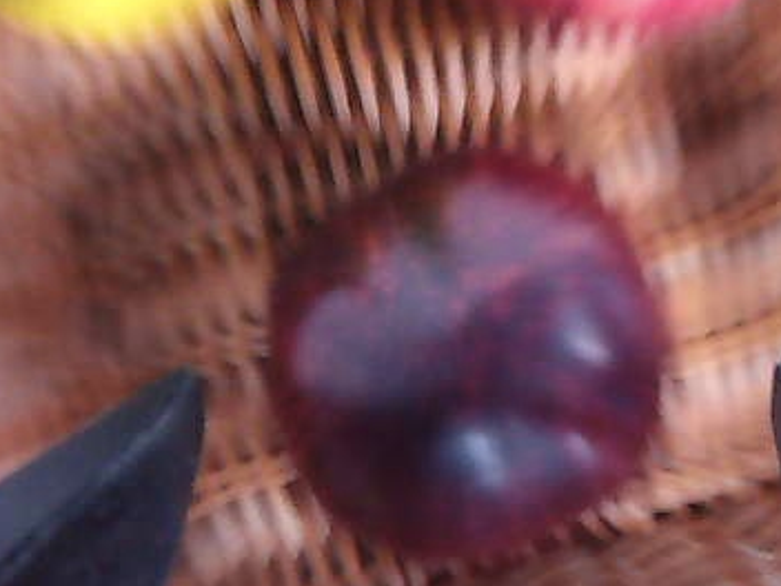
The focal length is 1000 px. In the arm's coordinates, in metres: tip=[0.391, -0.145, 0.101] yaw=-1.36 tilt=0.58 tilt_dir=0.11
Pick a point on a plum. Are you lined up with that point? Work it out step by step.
Plum: pixel (467, 358)
Going straight down, the gripper lands at: (495, 391)
Gap right in the image: about -0.004 m
Gap up in the image: about 0.004 m
Image right, in the arm's axes = (cos(yaw), sin(yaw)) = (cos(-1.36), sin(-1.36)) = (0.209, -0.978)
Image up, in the arm's axes = (-sin(yaw), cos(yaw)) = (0.978, 0.209)
Move = gap right * image right + gap up * image up = -0.004 * (0.209, -0.978) + 0.004 * (0.978, 0.209) = (0.003, 0.005) m
Goal = tip + move = (0.391, -0.145) + (0.003, 0.005) = (0.394, -0.140) m
Length of the move = sqrt(0.003^2 + 0.005^2) = 0.006 m
Lined up (within 0.02 m)? 0.006 < 0.02, so yes
